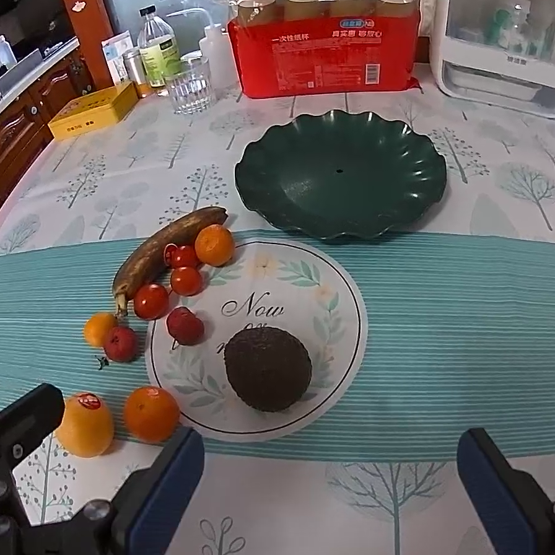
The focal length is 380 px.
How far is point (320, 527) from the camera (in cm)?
24.7
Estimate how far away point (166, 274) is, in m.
0.363
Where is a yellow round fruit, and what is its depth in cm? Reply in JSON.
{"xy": [86, 429], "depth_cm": 24.4}
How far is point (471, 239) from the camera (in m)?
0.371
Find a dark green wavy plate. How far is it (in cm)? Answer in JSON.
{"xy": [330, 175], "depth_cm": 41.6}
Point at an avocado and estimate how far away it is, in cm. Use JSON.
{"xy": [268, 365], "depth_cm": 25.7}
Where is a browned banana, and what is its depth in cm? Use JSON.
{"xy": [144, 264], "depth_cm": 33.2}
